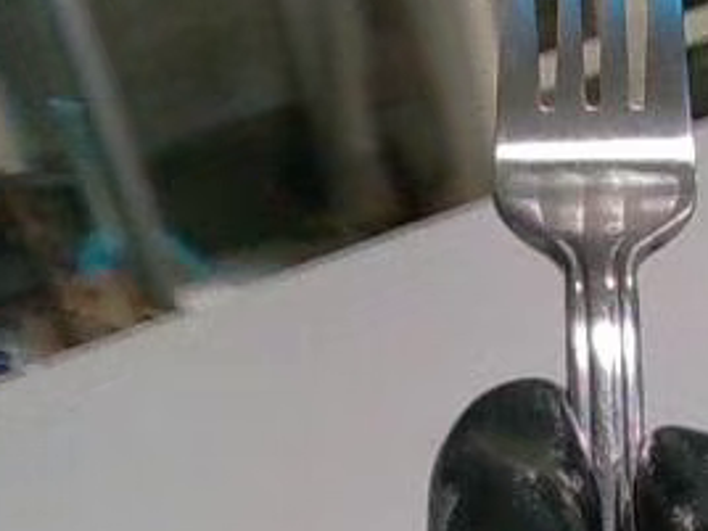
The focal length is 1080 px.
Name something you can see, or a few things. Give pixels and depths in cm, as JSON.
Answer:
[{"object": "fork", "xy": [595, 180], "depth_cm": 13.0}]

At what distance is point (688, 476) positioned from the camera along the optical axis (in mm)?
79

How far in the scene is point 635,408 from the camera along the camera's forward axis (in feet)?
0.343

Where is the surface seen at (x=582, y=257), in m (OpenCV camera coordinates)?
(0.026, -0.001, 0.123)

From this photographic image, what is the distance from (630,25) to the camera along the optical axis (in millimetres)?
140

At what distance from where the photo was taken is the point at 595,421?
0.339 ft

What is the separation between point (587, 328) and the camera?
115 mm

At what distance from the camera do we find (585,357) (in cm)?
11.1

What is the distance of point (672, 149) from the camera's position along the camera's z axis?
130 millimetres

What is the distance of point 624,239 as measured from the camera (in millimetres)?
124
